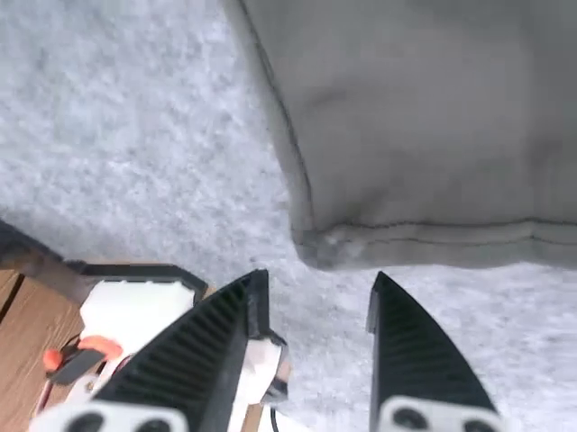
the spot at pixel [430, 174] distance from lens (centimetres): 11.3
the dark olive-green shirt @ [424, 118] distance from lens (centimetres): 10.1
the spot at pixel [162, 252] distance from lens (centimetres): 17.4
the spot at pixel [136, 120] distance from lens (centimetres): 12.4
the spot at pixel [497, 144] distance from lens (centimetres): 10.2
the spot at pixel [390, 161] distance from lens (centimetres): 11.3
